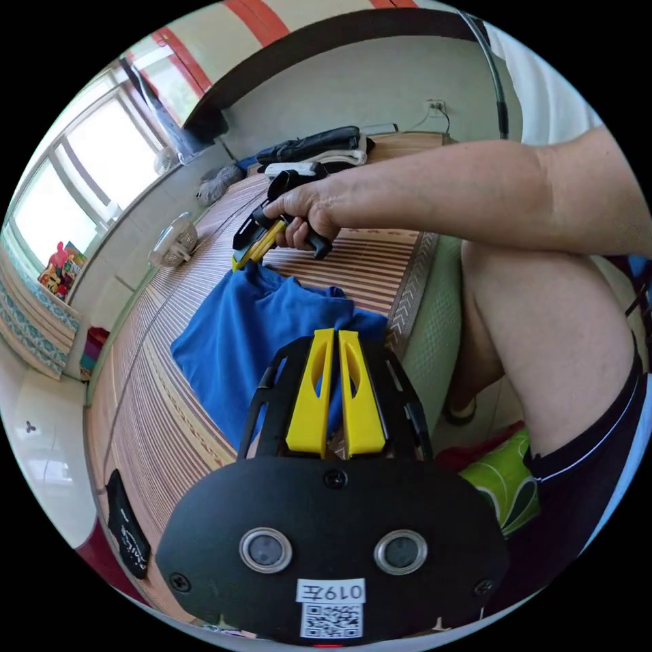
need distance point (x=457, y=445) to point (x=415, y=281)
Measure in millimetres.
976 mm.
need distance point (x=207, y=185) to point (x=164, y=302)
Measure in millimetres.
2268 mm.
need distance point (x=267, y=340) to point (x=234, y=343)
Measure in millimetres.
95 mm.
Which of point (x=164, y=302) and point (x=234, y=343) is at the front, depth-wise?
Point (x=234, y=343).
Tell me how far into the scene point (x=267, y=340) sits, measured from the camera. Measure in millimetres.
412 mm.
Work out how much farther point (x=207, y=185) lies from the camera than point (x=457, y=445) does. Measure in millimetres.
1250 mm.
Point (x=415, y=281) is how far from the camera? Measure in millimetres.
389 mm.
